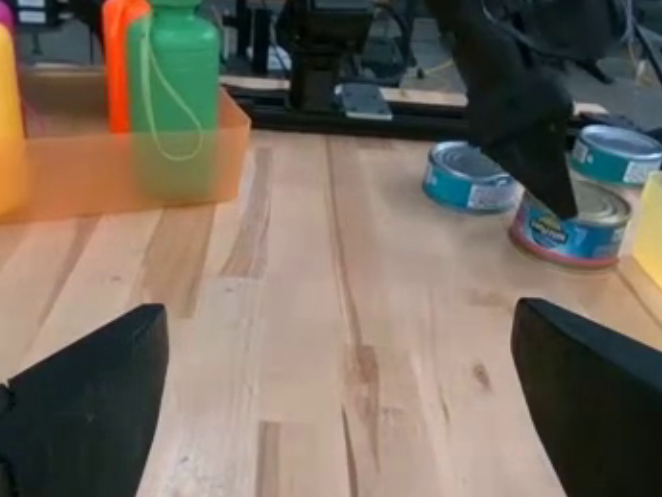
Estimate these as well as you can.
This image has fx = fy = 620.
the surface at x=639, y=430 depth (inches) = 3.0
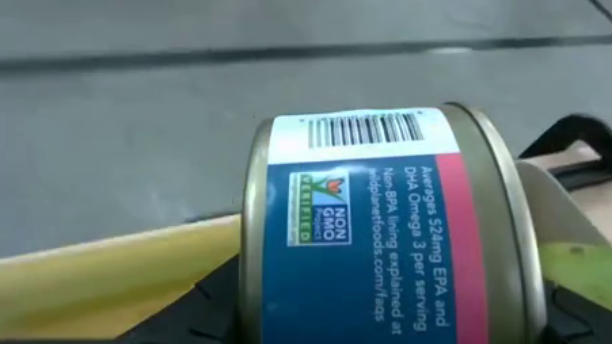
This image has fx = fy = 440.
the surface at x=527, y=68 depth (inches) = 81.5
